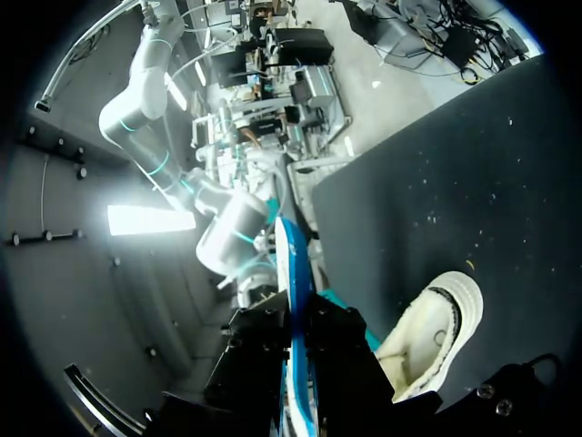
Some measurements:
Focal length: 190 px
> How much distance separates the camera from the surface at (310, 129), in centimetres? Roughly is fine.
The camera is 279 cm from the surface at (310, 129).
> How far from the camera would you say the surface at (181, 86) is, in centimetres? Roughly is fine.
The depth is 323 cm.
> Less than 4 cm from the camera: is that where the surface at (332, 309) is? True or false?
False
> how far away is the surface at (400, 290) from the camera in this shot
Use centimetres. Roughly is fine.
Depth: 26 cm.
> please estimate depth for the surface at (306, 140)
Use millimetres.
Roughly 3049 mm.
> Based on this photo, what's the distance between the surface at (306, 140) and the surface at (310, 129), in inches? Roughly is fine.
About 11 in.
